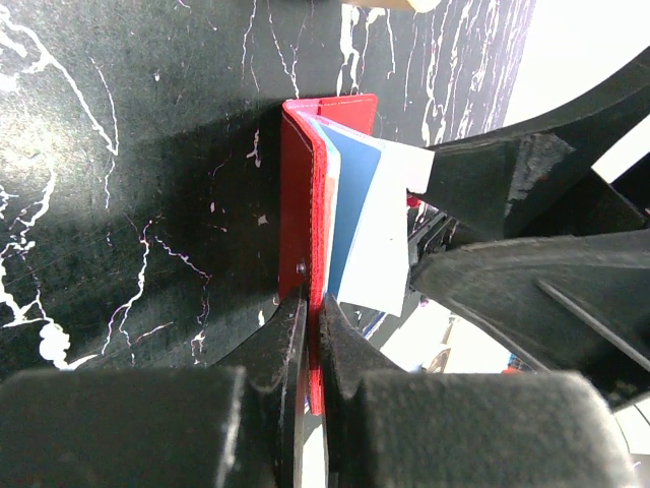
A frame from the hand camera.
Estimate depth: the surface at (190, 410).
3.2 centimetres.
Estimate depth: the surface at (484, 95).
47.9 centimetres.
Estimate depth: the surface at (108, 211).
12.2 centimetres.
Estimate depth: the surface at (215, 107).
14.3 centimetres.
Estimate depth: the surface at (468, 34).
35.4 centimetres.
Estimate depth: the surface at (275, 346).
9.0 centimetres.
